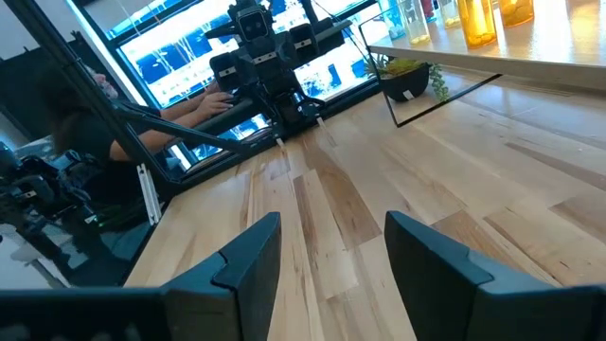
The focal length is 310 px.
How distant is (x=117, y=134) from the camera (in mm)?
681

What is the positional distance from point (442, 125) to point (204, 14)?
229.5 cm

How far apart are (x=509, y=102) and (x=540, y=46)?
0.282 meters

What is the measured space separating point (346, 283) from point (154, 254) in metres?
0.393

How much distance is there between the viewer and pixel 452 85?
0.575 m

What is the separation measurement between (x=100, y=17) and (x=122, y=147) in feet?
6.672

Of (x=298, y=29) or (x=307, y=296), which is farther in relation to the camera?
(x=298, y=29)

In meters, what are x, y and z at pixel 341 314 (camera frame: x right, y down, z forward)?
(0.028, 0.128, 0.271)

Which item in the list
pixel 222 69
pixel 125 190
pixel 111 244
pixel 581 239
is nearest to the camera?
pixel 581 239

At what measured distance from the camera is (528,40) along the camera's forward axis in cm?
21.0

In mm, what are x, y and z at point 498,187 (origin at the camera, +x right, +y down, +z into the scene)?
(195, 17, 315)

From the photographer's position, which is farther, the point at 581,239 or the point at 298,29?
the point at 298,29

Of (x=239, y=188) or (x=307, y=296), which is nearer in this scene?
(x=307, y=296)

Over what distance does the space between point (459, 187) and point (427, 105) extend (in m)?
0.256

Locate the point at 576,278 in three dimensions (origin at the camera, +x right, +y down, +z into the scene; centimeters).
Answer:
(18.7, 7.6, 21.3)

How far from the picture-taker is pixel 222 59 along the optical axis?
20.86 inches

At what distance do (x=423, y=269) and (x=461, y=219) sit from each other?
25.6 centimetres

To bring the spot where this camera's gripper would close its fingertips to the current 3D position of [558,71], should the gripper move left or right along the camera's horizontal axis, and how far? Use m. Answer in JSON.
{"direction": "right", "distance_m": 0.126}

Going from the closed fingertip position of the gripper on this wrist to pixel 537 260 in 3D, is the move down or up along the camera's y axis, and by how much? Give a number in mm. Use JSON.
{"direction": "down", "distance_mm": 51}

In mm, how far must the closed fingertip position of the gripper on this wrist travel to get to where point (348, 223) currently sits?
271

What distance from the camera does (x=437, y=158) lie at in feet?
1.324

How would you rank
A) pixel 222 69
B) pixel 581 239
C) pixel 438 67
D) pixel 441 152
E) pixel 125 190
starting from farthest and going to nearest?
1. pixel 125 190
2. pixel 438 67
3. pixel 222 69
4. pixel 441 152
5. pixel 581 239

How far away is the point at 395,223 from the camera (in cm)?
9.7

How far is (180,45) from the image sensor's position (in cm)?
230.4

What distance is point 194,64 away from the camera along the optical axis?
2376mm

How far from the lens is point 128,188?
764mm

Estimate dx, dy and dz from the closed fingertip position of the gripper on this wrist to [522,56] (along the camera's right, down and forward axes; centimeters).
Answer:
(12.5, -9.1, 8.4)
